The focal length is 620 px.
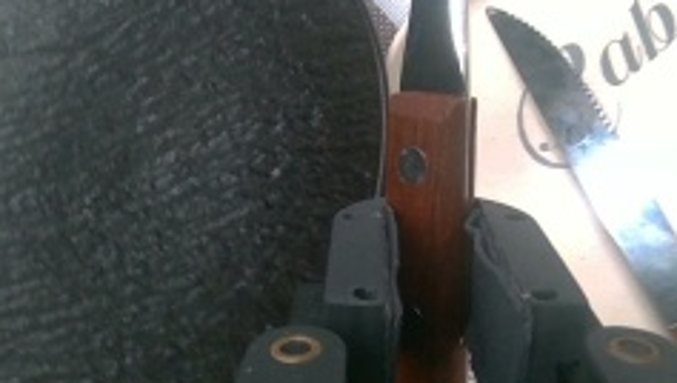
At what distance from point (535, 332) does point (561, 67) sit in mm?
131

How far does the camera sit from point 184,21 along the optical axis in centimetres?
23.4

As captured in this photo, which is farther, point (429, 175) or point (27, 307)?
point (27, 307)

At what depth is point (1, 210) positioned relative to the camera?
0.827 feet

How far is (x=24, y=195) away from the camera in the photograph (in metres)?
0.25

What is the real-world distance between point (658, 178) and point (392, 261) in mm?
115

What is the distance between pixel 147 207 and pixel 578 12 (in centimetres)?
15.9

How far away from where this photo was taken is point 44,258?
242mm

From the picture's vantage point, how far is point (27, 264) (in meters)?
0.24

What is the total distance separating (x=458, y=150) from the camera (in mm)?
89

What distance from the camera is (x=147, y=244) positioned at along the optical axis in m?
0.23

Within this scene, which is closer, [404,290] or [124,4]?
[404,290]

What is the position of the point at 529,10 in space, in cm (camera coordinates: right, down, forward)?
(5.9, -5.6, 19.0)

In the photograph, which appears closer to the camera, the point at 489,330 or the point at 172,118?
the point at 489,330

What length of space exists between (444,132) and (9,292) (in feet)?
0.70

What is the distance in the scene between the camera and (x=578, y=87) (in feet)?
0.59

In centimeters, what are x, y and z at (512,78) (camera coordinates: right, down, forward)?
(5.3, -3.4, 18.8)

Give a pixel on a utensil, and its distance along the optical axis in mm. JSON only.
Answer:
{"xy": [432, 178], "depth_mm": 89}
